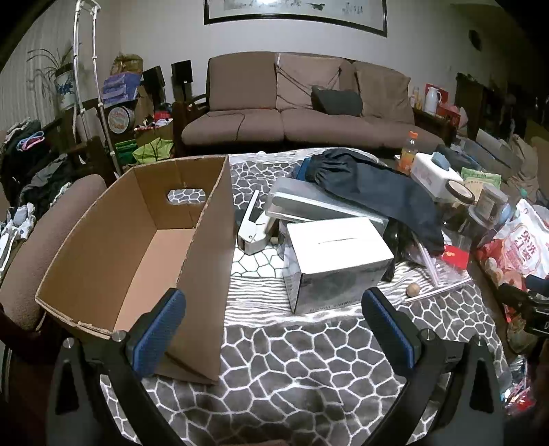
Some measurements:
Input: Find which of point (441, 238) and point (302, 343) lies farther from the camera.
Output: Point (441, 238)
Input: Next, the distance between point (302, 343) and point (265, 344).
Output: 4.8 centimeters
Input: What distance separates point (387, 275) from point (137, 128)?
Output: 164.7 centimeters
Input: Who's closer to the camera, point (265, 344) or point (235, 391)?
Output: Point (235, 391)
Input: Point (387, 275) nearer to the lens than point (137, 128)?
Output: Yes
